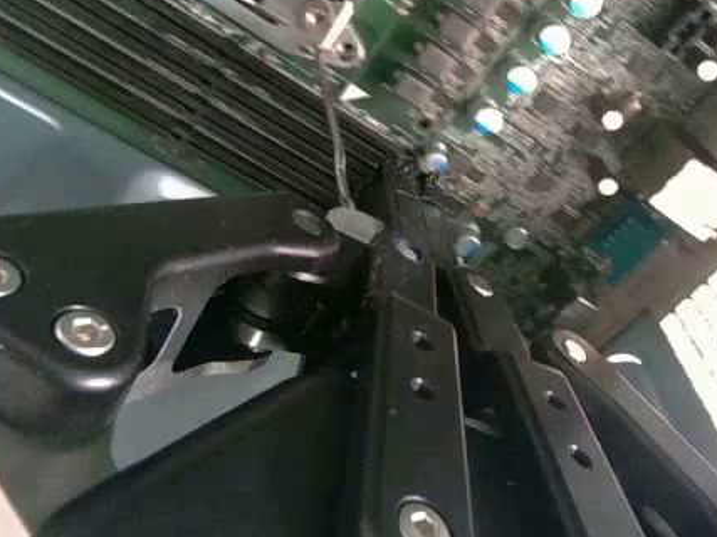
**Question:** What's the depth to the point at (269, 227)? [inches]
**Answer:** 4.1 inches

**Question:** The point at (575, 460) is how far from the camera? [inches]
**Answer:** 3.2 inches

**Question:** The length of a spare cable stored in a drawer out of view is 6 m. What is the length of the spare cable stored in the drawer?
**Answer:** 6 m

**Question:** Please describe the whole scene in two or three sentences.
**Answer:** Black mechanical parts with metal screws and several holes fill the lower part of the view. Behind them is a green circuit board with a row of long, dark parallel slots and many small components, including several round ones with bright tops. Bright white areas are visible toward the right edge, and parts of the image are somewhat blurred.

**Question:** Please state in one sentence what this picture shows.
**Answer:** The picture shows a close view of black mechanical gripper parts in front of a green circuit board populated with electronic components.

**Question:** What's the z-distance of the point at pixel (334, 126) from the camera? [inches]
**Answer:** 7.8 inches

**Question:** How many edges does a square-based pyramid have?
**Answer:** Eight edges

